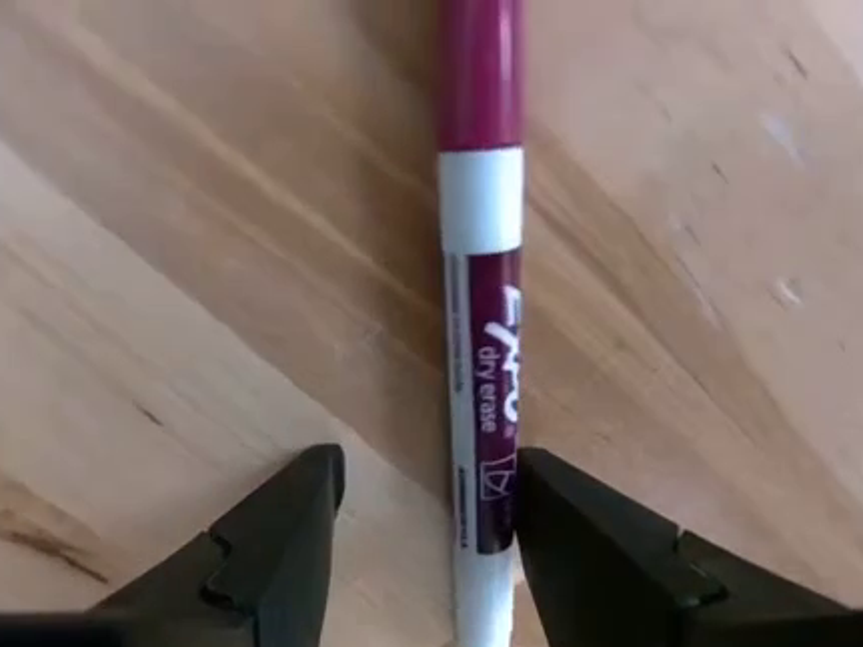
For a straight-on approach to the magenta marker @ (477,301), shift the end effector 0.003 m right and 0.034 m up.
